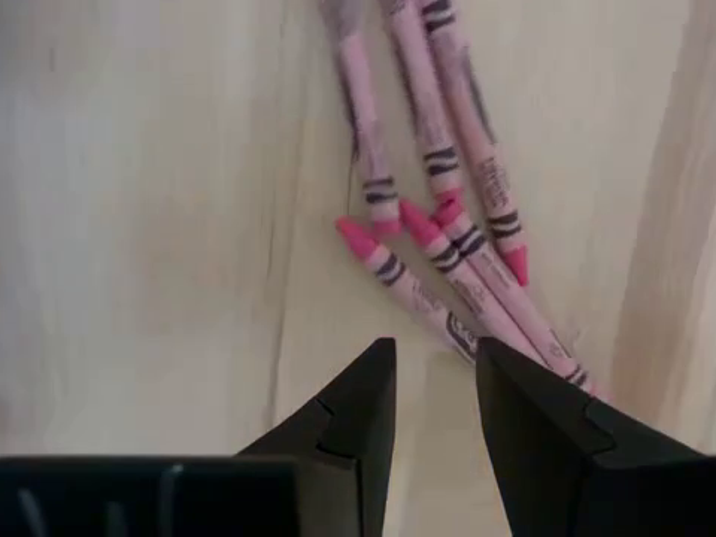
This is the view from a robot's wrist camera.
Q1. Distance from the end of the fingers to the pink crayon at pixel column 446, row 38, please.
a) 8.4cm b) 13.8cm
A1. a

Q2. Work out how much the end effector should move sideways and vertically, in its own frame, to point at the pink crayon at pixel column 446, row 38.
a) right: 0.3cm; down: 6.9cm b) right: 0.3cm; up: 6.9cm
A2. b

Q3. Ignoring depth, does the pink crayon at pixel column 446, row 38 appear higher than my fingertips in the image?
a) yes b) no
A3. a

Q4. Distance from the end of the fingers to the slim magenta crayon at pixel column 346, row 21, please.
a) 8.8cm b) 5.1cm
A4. a

